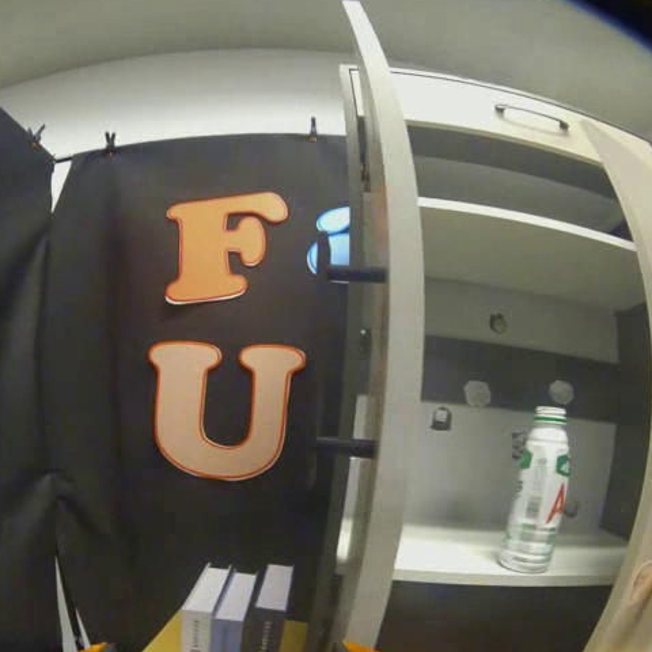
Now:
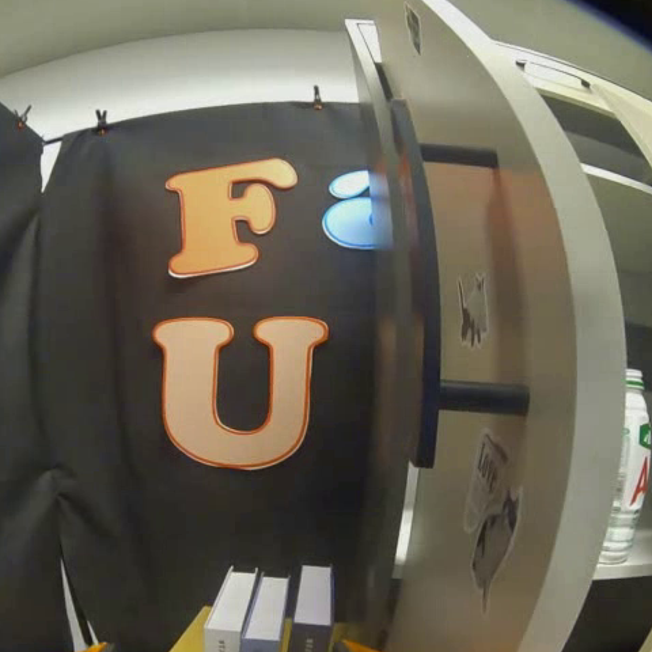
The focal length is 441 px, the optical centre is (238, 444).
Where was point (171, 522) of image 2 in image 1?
[157, 524]
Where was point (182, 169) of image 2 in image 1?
[183, 198]
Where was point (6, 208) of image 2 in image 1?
[18, 227]
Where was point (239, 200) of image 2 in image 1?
[233, 232]
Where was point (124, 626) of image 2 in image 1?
[110, 617]
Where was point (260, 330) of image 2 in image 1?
[244, 356]
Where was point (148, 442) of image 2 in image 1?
[140, 451]
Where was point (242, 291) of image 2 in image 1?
[231, 319]
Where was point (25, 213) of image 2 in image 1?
[35, 233]
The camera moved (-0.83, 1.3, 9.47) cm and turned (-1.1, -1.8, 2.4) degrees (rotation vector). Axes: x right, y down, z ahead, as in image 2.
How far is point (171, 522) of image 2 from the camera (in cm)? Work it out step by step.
Same point in image 1: (157, 524)
Lens distortion: too large to triangulate
Depth ≈ 91.5 cm
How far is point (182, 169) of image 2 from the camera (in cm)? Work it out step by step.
Same point in image 1: (183, 198)
Lens distortion: too large to triangulate
Depth ≈ 78.4 cm
